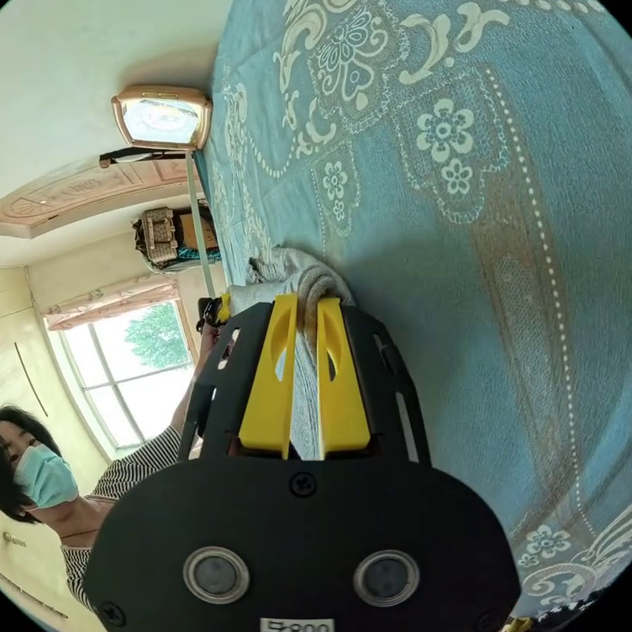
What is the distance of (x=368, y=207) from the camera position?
0.471 feet

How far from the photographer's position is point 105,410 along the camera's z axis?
2.493 metres

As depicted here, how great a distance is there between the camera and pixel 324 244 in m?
0.206

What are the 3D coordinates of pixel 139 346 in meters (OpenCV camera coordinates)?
(-2.302, 0.434, 2.542)

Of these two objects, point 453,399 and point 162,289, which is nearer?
point 453,399

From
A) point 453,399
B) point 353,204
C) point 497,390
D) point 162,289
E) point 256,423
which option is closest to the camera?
point 256,423

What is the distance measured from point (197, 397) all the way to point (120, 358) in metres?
3.553

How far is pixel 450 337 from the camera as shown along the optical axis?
115mm

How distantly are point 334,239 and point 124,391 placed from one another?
3.798m

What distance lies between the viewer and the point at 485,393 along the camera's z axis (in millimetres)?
100

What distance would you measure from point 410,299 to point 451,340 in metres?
0.035

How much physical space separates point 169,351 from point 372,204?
10.928ft

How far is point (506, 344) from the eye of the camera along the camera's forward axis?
0.283 feet

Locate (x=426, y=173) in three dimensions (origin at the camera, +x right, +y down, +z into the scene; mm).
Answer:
(57, -71, 99)

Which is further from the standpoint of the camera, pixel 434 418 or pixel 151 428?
pixel 151 428

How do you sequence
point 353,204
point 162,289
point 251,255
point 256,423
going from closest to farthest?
point 256,423
point 353,204
point 251,255
point 162,289

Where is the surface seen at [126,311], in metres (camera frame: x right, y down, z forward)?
(-2.192, -0.024, 2.179)

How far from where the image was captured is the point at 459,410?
0.117 metres

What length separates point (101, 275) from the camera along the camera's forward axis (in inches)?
77.22

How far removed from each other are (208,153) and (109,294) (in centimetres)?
243.1

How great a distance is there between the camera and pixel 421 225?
11.3 cm

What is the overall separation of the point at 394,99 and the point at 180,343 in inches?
130.04

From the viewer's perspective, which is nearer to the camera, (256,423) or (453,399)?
(256,423)
